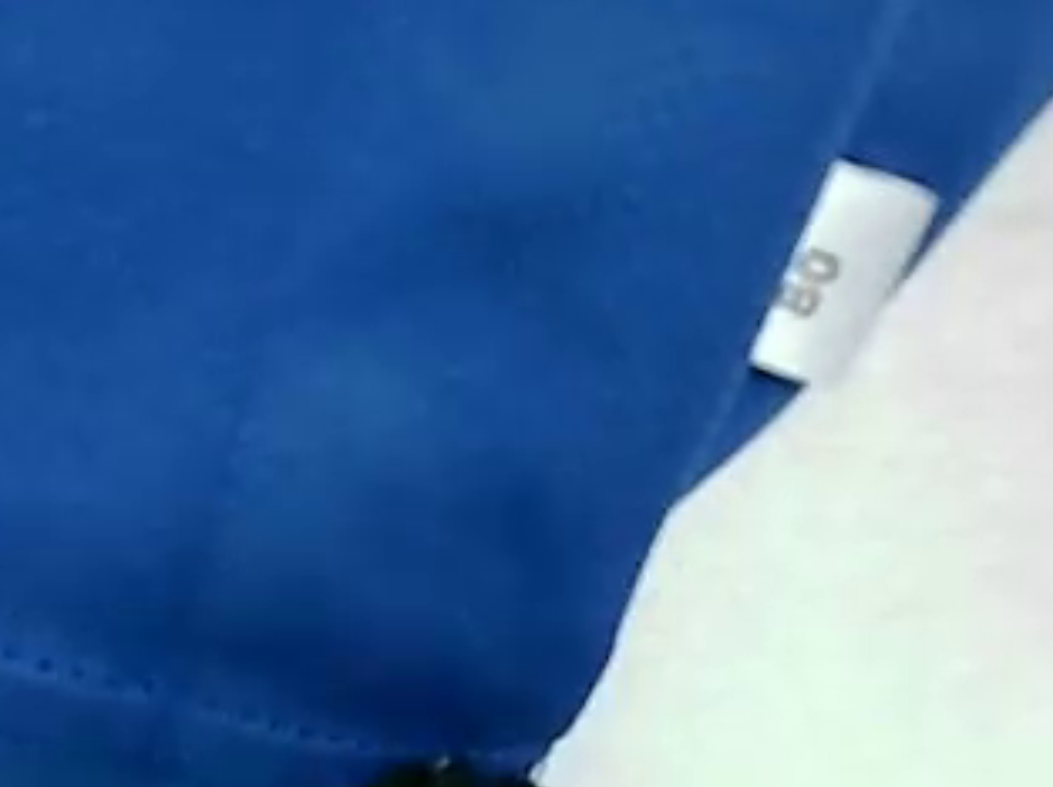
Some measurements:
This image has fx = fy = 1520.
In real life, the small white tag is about sixteen millimetres long.
